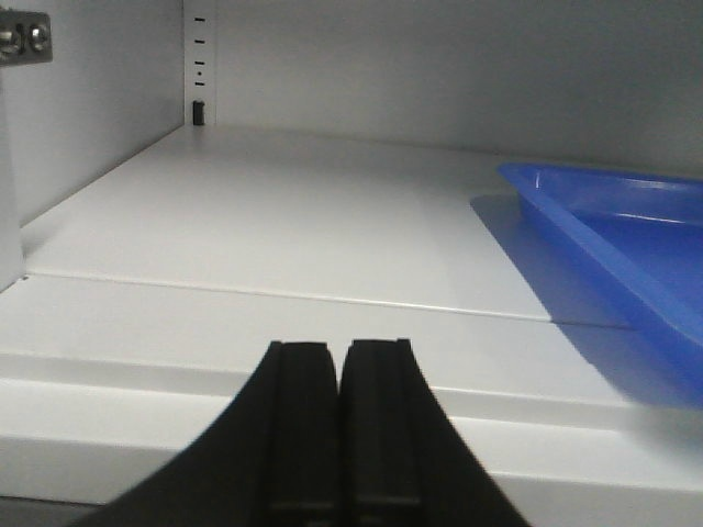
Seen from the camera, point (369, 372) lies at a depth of 10.0 centimetres.
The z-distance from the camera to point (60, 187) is 30.0 centimetres.
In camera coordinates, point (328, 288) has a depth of 24.0 centimetres.
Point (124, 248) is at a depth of 25.6 centimetres.
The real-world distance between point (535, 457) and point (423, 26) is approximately 45.6 centimetres.
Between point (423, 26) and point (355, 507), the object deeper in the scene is point (423, 26).
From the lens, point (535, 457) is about 16.0 centimetres away.
